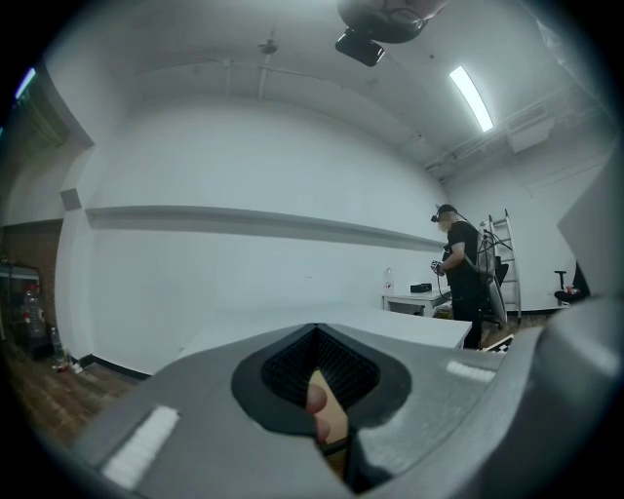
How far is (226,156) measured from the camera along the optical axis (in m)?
0.96

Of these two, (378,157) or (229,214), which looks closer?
(229,214)

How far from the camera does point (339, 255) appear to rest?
52.76 inches

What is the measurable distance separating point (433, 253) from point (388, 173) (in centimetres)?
148.2

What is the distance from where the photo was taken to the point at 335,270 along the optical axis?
1306 mm

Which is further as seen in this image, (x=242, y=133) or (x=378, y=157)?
(x=378, y=157)

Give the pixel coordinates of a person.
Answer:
(460, 268)

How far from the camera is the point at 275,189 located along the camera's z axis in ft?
3.53

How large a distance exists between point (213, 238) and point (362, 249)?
1330 millimetres

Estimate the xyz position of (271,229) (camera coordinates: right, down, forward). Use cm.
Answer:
(-33.1, -16.3, 114.2)

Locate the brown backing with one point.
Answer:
(336, 421)

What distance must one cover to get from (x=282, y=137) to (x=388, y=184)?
1.29 meters

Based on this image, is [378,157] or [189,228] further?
[378,157]

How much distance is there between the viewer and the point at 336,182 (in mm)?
1292

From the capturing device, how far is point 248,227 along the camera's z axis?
107.7 centimetres

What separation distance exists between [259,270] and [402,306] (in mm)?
1610

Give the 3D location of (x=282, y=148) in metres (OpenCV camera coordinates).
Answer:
(-0.272, -0.896, 1.135)

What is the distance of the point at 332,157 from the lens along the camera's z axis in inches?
51.94

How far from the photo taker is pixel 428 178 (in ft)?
6.78
